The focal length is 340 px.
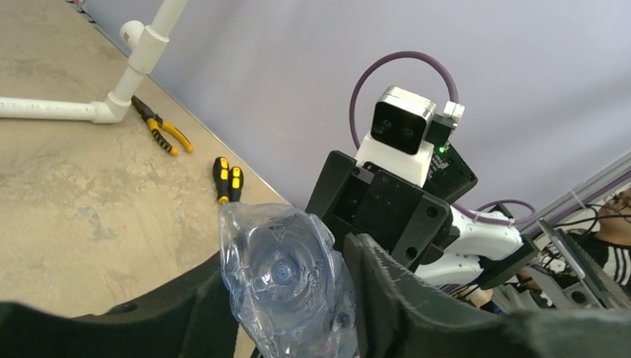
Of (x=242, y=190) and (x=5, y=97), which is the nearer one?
(x=5, y=97)

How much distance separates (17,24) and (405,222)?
71.5 centimetres

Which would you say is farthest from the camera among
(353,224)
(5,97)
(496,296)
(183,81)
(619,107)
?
(496,296)

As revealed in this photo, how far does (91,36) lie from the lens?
27.23 inches

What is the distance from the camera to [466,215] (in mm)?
448

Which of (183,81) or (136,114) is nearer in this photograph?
(136,114)

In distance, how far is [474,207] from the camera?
71.1cm

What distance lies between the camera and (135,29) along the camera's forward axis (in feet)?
1.612

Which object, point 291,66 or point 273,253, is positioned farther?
point 291,66

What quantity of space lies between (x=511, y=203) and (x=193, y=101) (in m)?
0.736

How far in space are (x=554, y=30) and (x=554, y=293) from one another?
1.717 ft

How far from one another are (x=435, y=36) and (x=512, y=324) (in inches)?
26.58

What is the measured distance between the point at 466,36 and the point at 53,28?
75.3cm

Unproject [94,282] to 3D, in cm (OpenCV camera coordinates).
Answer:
(-24.9, 11.6, 38.3)

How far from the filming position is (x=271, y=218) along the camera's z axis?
125 mm

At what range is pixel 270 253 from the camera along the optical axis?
0.123 meters

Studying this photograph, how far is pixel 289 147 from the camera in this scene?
0.777m

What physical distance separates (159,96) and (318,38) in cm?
34.7

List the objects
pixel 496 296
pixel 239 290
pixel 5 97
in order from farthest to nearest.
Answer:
pixel 496 296 → pixel 5 97 → pixel 239 290

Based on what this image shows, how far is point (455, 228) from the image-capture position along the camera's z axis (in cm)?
40.4

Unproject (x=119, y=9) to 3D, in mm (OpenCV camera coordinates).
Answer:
(-436, -376, 766)

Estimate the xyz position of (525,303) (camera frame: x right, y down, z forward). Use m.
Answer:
(0.777, 0.461, 1.220)

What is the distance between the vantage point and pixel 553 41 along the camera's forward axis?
1.874 feet
